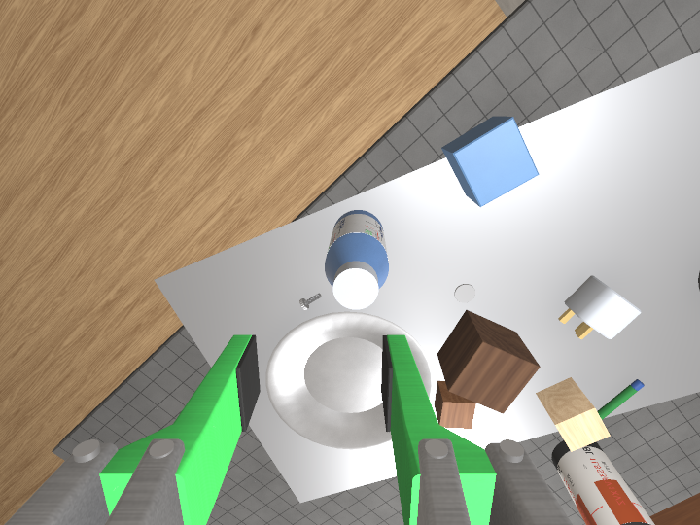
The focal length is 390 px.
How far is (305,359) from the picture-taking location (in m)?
0.414

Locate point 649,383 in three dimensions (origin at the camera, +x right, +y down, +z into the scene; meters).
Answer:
(0.322, 0.130, 0.416)

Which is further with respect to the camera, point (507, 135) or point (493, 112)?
point (493, 112)

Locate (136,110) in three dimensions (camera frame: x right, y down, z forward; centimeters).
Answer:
(-64.5, -46.0, 117.5)

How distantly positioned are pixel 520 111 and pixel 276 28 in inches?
38.89

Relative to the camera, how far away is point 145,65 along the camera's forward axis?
1.129m

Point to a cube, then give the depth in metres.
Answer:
(486, 362), 0.344 metres

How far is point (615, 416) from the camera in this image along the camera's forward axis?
43.4cm

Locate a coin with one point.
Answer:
(465, 293)

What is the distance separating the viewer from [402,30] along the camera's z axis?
3.529 ft

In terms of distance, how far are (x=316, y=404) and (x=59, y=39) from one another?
1313mm

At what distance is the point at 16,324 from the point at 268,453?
153.0 cm

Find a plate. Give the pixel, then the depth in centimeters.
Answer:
[336,378], 42.3 centimeters

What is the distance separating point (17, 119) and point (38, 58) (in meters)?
0.202

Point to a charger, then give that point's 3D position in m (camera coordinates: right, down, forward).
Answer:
[599,309], at (0.220, 0.042, 0.343)

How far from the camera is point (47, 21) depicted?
109.7cm

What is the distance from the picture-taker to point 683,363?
1.332ft

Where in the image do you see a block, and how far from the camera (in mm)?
(453,408), 396 mm

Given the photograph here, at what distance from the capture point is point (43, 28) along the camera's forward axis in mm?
1104

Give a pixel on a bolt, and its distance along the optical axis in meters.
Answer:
(306, 302), 0.386 meters

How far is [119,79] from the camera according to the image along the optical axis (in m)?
1.145

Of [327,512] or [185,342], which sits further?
[327,512]
